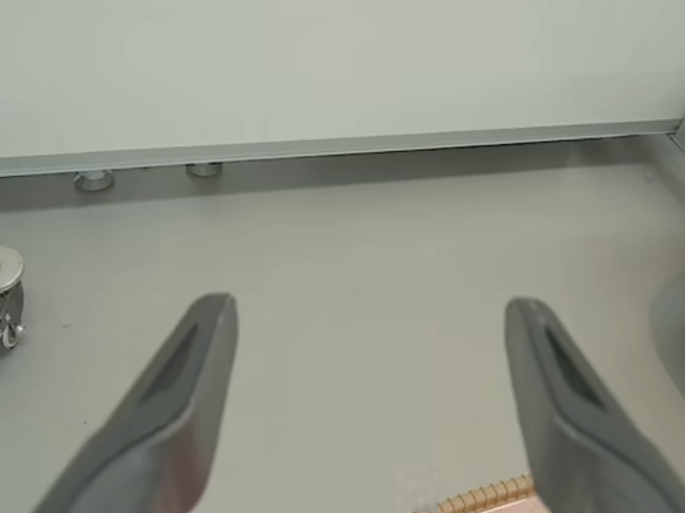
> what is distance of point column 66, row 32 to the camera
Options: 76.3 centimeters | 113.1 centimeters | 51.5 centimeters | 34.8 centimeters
51.5 centimeters
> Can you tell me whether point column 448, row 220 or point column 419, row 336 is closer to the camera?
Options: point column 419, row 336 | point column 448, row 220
point column 419, row 336
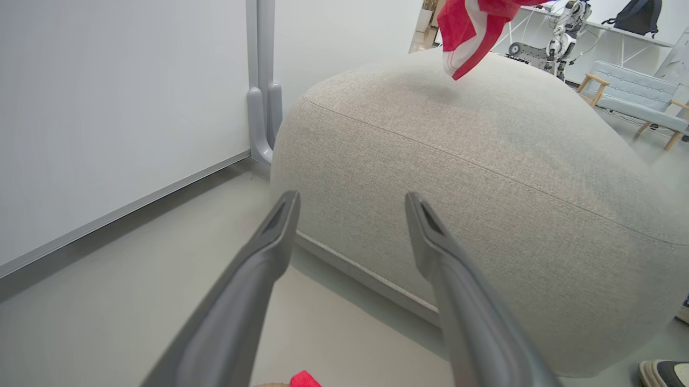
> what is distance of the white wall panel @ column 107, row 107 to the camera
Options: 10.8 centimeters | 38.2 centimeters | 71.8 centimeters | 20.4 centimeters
38.2 centimeters
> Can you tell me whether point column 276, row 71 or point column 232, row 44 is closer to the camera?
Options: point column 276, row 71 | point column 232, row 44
point column 232, row 44
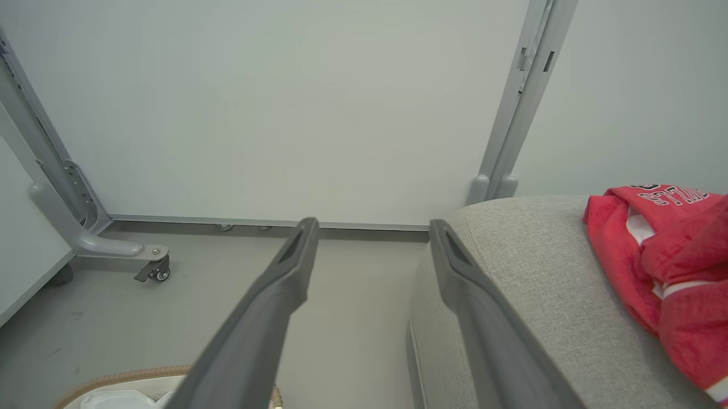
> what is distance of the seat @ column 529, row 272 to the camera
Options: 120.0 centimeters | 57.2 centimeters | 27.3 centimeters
27.3 centimeters
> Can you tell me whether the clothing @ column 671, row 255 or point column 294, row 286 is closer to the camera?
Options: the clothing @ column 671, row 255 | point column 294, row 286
point column 294, row 286
